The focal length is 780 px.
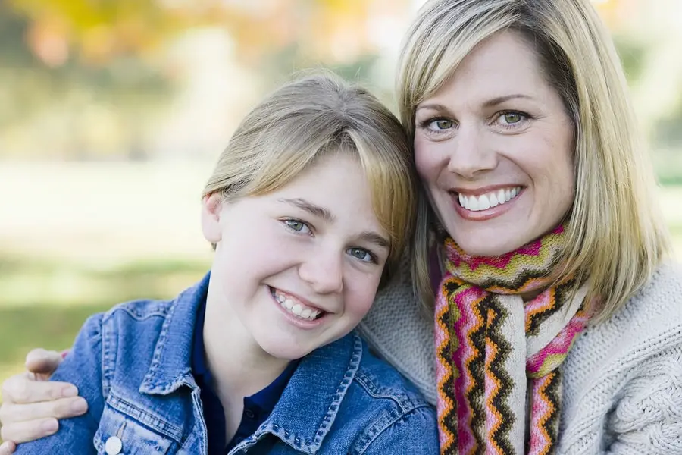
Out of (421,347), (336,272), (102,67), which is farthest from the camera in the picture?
(102,67)

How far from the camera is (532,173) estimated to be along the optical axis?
2.06 metres

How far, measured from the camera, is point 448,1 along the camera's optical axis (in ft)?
7.16

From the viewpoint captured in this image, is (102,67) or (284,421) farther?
(102,67)

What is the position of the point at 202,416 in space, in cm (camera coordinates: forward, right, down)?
(211, -38, 51)

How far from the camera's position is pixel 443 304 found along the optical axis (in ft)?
7.22

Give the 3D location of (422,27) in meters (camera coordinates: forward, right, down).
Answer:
(2.20, 0.23, -0.56)

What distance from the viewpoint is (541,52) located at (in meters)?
2.06

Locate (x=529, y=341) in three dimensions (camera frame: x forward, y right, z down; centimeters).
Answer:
(210, 51, 31)

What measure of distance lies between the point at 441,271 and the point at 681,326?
73cm

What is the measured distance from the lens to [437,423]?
2.15 m

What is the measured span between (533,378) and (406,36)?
1039 millimetres

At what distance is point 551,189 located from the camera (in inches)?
82.2

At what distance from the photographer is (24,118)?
10.9m

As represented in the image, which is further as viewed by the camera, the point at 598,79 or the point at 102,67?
the point at 102,67

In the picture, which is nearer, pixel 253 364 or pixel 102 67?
pixel 253 364

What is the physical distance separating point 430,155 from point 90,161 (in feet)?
37.3

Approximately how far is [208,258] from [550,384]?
6271mm

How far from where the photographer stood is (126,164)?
13.3 m

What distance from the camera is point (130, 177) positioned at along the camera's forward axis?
12.8 metres

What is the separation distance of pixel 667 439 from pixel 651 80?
1086 centimetres

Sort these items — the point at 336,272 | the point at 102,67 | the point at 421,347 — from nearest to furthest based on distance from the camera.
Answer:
the point at 336,272 < the point at 421,347 < the point at 102,67

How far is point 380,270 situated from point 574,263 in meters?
0.53
